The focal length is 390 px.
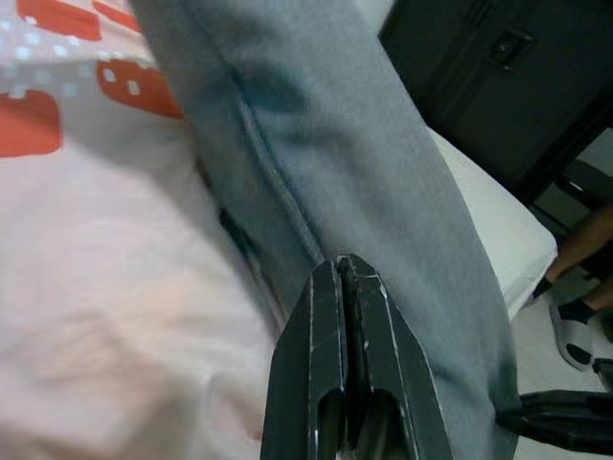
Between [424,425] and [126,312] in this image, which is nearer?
[424,425]

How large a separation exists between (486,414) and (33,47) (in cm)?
33.5

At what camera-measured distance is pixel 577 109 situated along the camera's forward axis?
2.951 feet

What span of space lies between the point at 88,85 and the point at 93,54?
1.78 inches

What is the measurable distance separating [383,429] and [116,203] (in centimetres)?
16.6

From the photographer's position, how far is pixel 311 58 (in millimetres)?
152

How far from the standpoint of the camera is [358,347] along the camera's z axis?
0.07 m

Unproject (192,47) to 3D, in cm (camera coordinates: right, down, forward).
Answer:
(-4.8, -7.3, 15.6)

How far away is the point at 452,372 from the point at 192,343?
117mm

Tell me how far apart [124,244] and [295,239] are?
8.0cm

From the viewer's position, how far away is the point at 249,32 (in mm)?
145

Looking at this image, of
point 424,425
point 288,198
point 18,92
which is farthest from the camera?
point 18,92

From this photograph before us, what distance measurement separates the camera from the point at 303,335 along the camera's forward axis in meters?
0.07

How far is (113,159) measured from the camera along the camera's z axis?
19.8cm

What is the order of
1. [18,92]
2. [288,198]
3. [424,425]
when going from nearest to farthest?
[424,425], [288,198], [18,92]

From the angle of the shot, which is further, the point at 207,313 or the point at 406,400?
the point at 207,313

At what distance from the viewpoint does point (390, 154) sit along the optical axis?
167mm

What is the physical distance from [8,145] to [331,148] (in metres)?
0.15

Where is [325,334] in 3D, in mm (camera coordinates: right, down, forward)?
(3, 20, 74)

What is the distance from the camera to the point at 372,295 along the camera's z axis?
83mm

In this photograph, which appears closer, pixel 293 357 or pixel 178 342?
pixel 293 357

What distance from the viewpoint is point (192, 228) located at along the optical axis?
0.20 meters

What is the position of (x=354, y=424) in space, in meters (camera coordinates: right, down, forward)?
(0.008, 0.036, 0.071)
